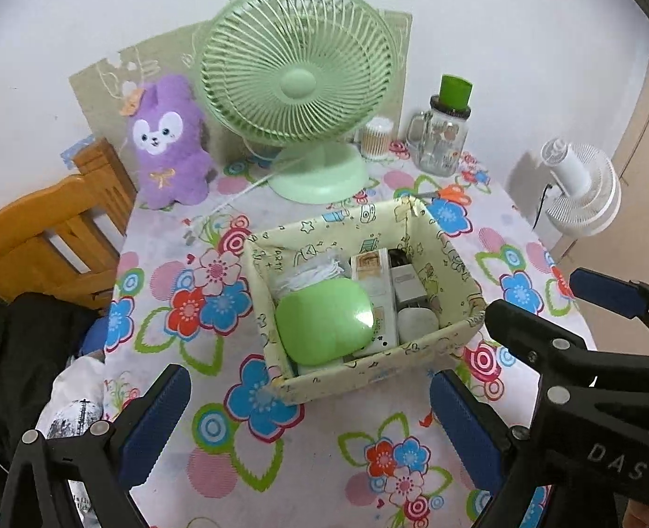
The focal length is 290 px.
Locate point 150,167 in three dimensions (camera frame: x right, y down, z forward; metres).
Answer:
(-0.272, -0.158, 0.379)

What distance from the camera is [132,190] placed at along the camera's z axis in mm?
471

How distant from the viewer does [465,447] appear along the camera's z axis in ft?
0.222

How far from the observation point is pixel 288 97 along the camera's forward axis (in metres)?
0.259

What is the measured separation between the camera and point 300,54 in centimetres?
22.1

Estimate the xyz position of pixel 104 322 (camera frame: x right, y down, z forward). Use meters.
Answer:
(-0.614, 0.152, 0.621)

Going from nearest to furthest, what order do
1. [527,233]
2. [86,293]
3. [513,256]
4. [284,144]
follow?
[284,144], [513,256], [527,233], [86,293]

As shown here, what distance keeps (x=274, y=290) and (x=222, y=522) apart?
0.853 feet

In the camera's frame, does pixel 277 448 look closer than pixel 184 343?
Yes

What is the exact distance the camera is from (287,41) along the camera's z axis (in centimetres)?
20.9

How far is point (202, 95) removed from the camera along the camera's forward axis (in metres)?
0.265

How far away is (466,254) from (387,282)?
0.172m

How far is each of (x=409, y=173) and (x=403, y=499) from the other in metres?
0.497

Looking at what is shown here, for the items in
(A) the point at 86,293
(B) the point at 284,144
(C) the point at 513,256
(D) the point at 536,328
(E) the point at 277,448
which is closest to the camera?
(D) the point at 536,328

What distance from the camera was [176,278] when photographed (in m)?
0.364

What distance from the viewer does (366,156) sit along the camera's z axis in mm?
520

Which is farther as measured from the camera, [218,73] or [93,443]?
[218,73]

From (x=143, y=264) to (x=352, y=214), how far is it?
320 millimetres

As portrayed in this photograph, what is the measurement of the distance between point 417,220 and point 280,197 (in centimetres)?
23.4

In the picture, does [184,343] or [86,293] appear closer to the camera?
[184,343]

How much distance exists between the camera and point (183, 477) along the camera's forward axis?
0.215m

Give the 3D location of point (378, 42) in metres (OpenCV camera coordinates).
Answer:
(0.058, -0.225, 0.226)

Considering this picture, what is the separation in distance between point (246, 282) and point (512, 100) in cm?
73.8
